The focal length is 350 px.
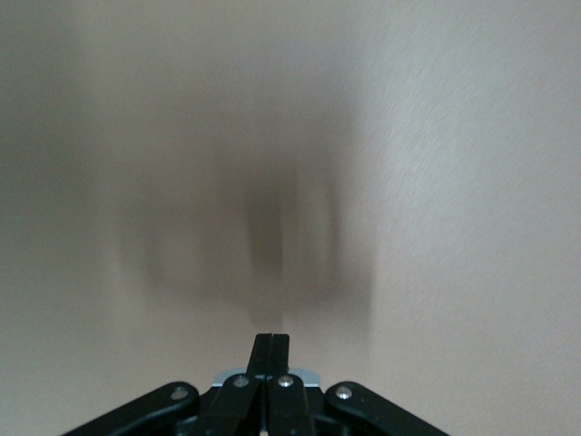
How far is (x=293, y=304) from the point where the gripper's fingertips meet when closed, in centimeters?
2.7

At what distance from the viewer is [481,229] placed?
0.162 meters

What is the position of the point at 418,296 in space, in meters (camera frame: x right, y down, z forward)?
(0.062, 0.037, 0.172)

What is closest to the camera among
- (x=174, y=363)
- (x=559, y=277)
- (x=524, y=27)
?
(x=524, y=27)

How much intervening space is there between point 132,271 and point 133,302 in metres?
0.018

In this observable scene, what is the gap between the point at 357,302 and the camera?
0.176 metres

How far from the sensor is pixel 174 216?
17.5 cm

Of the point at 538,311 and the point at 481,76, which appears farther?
the point at 538,311

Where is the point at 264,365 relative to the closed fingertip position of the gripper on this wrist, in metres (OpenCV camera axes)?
(0.000, -0.009, -0.033)

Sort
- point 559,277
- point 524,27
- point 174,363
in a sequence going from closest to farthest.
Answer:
point 524,27 < point 559,277 < point 174,363

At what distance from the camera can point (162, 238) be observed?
17.8cm

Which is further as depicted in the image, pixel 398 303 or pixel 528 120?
pixel 398 303

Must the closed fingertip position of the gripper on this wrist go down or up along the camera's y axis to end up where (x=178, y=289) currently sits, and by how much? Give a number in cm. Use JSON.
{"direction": "up", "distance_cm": 2.7}

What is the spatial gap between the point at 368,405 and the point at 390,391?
0.095 metres

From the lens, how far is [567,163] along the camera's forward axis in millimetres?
151

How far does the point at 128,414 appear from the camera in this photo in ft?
0.326

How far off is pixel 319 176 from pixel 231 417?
105mm

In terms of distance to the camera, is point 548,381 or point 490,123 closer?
point 490,123

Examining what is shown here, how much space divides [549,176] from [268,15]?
0.462 feet

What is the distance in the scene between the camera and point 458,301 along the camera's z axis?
17.1 centimetres

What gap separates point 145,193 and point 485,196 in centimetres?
16.0

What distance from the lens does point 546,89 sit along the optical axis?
0.476ft

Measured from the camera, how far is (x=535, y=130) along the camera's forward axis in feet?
0.490

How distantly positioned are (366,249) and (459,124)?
69 mm

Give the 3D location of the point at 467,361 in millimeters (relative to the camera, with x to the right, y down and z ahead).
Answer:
(89, 72, 178)

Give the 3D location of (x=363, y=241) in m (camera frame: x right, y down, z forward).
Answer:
(0.034, 0.009, 0.168)

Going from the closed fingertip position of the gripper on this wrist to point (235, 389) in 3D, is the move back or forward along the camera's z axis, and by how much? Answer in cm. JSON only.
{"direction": "back", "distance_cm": 5.1}
